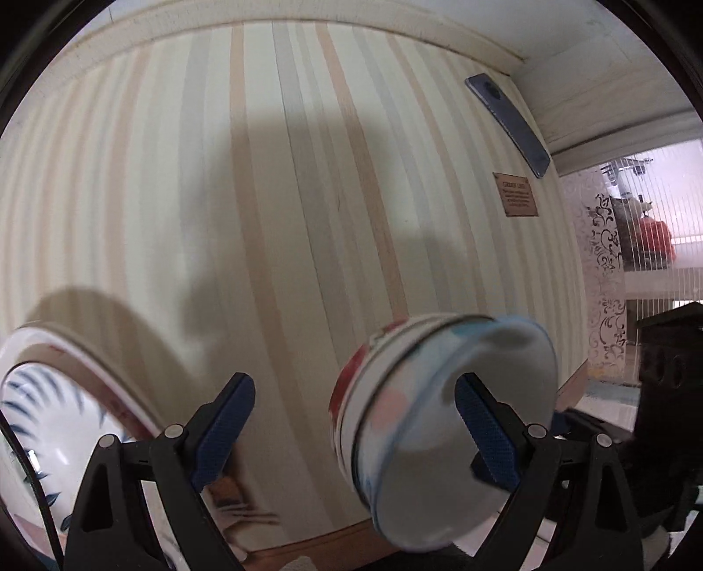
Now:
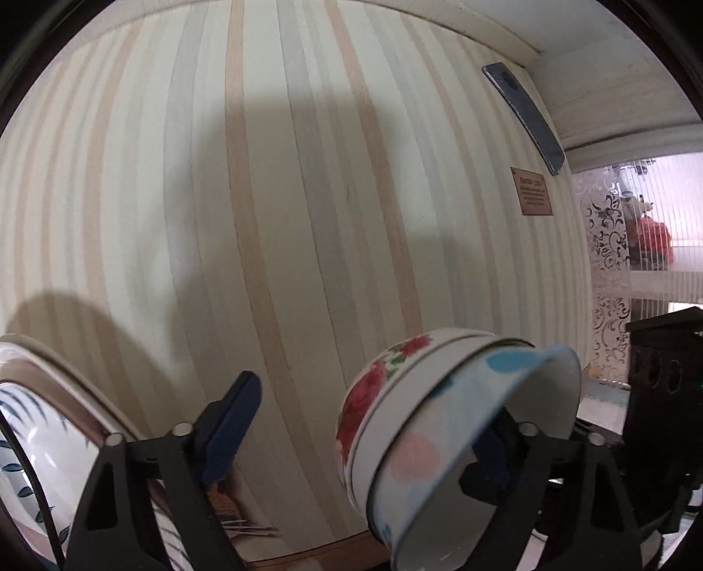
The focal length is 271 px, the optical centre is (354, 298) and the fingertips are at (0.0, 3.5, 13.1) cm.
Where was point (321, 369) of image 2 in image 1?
[317, 356]
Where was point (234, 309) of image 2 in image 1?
[241, 304]
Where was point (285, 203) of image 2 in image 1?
[284, 212]
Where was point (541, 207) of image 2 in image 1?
[526, 208]
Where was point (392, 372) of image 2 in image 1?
[373, 347]
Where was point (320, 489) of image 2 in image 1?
[319, 475]
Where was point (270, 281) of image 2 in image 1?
[272, 279]
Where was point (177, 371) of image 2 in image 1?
[190, 358]
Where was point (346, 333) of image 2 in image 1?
[339, 324]
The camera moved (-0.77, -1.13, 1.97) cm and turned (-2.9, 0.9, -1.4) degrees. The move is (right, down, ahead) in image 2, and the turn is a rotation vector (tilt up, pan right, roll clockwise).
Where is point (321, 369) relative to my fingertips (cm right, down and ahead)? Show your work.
Match in image 1: (317, 356)
Lens distortion: small
With the camera's turn undone = (317, 356) rotated by (2.9, -0.9, 1.4) degrees = (312, 341)
Disparity in y = 341 - 369 = -28 px
Pixels from centre = 341 - 298 = 43 px
Depth = (focal length · move down - pixels from centre · move ahead) / disparity = (271 · (-1.13) - 43 · 1.97) / (-28) = (-306.23 - 84.71) / (-28) = -390.94 / (-28) = 14.0 cm
Right of the camera ≈ -1.8 cm
Down from the camera ≈ 3.8 cm
Offset = (right, down, depth) - fingertips = (-1.8, 3.8, 14.0) - (0.0, 3.5, 13.1) = (-1.8, 0.3, 0.9) cm
Between the fingers? maybe
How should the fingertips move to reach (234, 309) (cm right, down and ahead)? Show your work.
Match in image 1: (241, 304)
Lens distortion: small
With the camera's turn undone = (241, 304) rotated by (2.9, -0.9, 1.4) degrees = (236, 287)
Disparity in y = 287 - 309 = -22 px
Pixels from centre = 287 - 298 = -11 px
Depth = (focal length · move down - pixels from centre · move ahead) / disparity = (271 · (-1.13) - (-11) · 1.97) / (-22) = (-306.23 - (-21.67)) / (-22) = -284.56 / (-22) = 12.9 cm
Right of the camera ≈ -6.2 cm
Down from the camera ≈ 0.6 cm
Offset = (right, down, depth) - fingertips = (-6.2, 0.6, 12.9) - (0.0, 3.5, 13.1) = (-6.2, -2.9, -0.2) cm
Between the fingers? no
